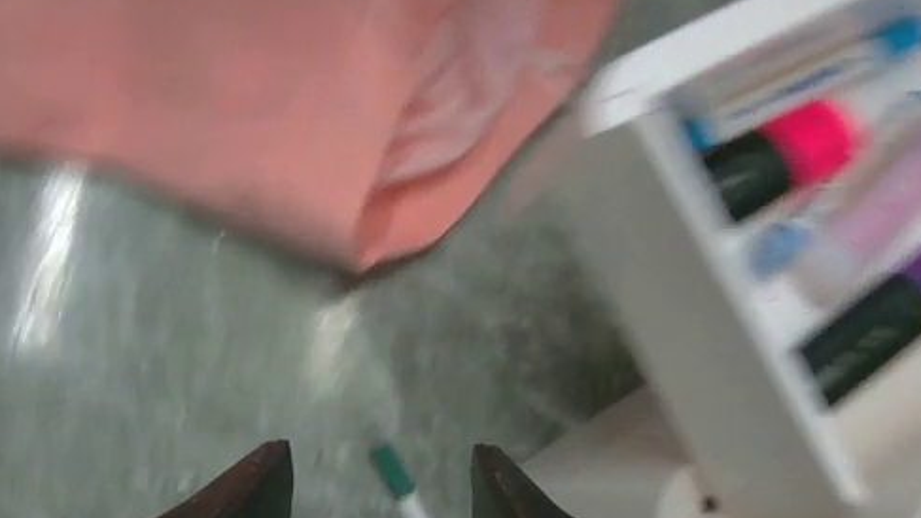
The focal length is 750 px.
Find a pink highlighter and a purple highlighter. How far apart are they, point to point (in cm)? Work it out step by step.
Pink highlighter: pixel (780, 154), depth ≈ 26.1 cm
Purple highlighter: pixel (891, 314), depth ≈ 26.2 cm
Offset in the image plane ≈ 7.0 cm
Depth offset = 26.2 − 26.1 = 0.1 cm
Straight-line distance = √(offset in the image plane² + depth offset²) = √(7.0² + 0.1²) = 7.0 cm
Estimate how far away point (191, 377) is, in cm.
37.8
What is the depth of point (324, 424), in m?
0.390
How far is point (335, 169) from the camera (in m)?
0.346
